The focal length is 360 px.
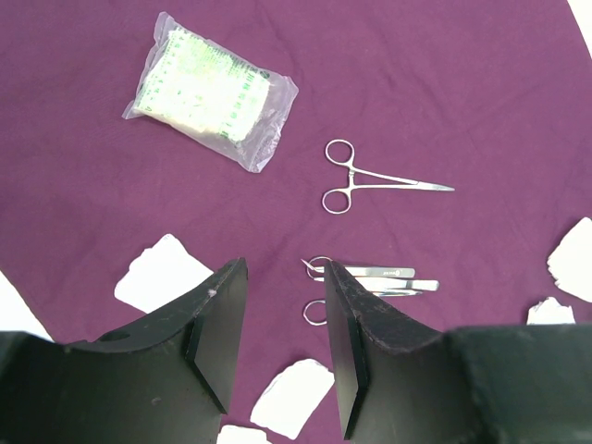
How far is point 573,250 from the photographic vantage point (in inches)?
15.30

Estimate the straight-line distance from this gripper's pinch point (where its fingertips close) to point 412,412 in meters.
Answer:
0.103

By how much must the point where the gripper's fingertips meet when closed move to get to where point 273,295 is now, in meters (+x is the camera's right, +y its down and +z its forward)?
(-0.017, 0.047, 0.184)

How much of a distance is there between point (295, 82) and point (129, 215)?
188 mm

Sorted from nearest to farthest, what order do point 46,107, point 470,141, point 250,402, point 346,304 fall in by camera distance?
point 346,304 → point 46,107 → point 250,402 → point 470,141

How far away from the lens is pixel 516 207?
1.258ft

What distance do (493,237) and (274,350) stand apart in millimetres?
254

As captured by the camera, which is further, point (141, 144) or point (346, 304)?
point (141, 144)

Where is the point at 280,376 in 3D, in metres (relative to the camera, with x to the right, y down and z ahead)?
(-0.017, 0.138, 0.334)

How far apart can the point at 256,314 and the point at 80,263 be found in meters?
0.155

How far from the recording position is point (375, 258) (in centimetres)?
35.3

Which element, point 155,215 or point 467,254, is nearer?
point 155,215

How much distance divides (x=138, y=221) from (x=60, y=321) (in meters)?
0.103

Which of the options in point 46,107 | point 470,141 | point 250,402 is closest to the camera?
point 46,107

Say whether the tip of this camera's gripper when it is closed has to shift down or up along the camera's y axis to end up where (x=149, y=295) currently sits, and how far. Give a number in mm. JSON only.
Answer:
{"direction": "down", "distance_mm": 42}

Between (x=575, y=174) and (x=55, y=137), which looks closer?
(x=55, y=137)

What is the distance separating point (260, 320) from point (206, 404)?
0.809 ft

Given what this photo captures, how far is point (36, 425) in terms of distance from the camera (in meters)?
0.037

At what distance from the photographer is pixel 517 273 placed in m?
0.387

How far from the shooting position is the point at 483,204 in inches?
14.77

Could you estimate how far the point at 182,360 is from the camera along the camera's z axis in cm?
7.1

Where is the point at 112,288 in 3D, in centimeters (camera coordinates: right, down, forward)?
(-15.8, 5.2, 30.4)

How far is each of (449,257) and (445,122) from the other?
137 millimetres

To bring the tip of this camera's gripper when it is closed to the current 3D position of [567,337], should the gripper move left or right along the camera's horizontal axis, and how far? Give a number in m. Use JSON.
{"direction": "right", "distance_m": 0.031}

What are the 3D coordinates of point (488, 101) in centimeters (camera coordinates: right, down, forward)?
(19.7, -13.0, 37.1)

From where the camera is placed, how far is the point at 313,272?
1.116 ft

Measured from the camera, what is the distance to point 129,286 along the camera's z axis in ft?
0.988
